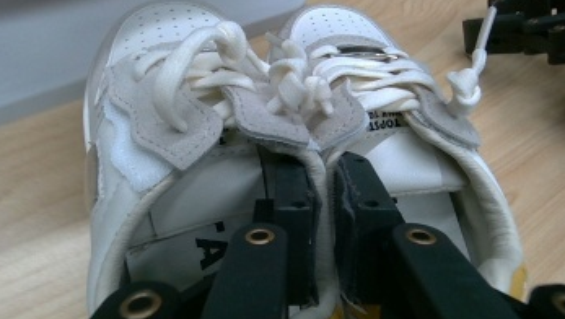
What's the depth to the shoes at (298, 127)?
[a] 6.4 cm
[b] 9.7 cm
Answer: b
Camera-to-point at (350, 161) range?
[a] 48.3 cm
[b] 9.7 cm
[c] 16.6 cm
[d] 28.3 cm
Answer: b
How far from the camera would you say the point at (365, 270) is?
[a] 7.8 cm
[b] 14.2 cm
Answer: a
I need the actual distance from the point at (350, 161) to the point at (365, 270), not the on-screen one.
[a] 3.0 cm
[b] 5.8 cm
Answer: a
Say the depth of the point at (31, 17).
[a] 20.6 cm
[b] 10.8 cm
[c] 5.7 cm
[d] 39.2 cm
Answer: a
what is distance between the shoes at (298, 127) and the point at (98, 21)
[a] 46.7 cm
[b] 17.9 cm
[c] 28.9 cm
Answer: b
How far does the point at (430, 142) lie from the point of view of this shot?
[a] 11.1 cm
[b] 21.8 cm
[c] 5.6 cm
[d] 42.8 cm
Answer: a
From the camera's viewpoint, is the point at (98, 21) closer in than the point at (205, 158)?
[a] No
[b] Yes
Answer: a
